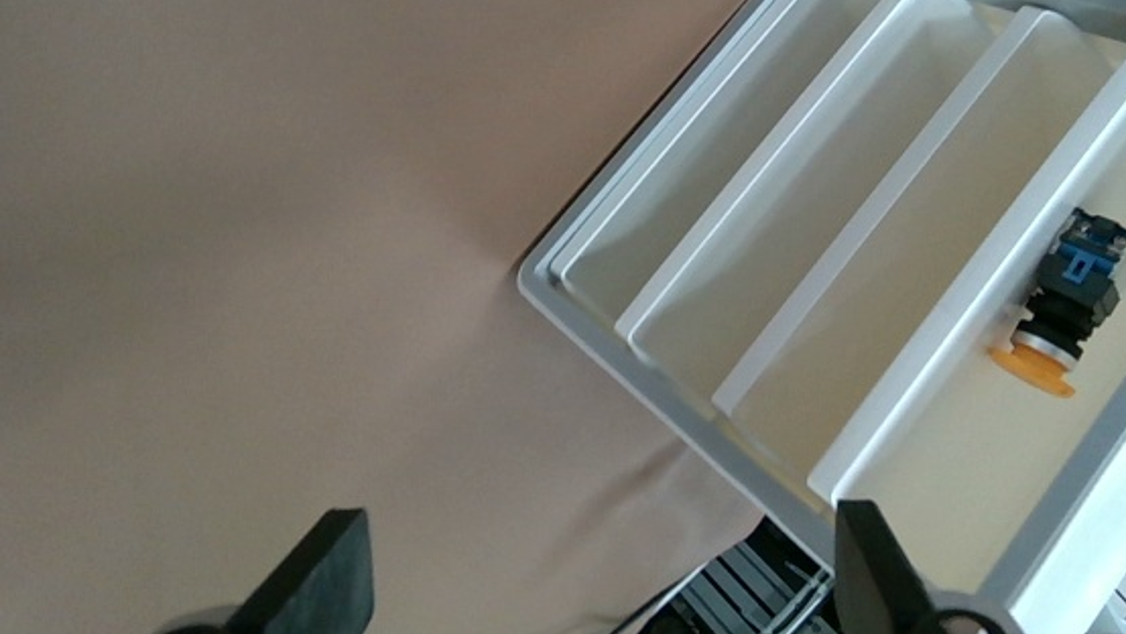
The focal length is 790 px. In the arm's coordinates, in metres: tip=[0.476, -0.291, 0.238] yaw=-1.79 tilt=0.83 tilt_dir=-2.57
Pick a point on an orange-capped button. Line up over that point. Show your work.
Orange-capped button: pixel (1068, 307)
Spot straight below the gripper: (261, 105)
Gap right in the picture ≈ 0.224 m
Gap up in the picture ≈ -0.071 m
Picture right, in the arm's axes = (cos(yaw), sin(yaw)) = (cos(-1.79), sin(-1.79)) = (-0.217, -0.976)
Picture up, in the arm's axes = (-sin(yaw), cos(yaw)) = (0.976, -0.217)
Move = gap right * picture right + gap up * picture up = 0.224 * (-0.217, -0.976) + (-0.071) * (0.976, -0.217) = (-0.118, -0.203) m
New position = tip + move = (0.476, -0.291) + (-0.118, -0.203) = (0.358, -0.494) m
Distance to move = sqrt((-0.118)^2 + (-0.203)^2) = 0.235 m
Lined up before moving (within 0.02 m)? 0.235 >= 0.02, so no
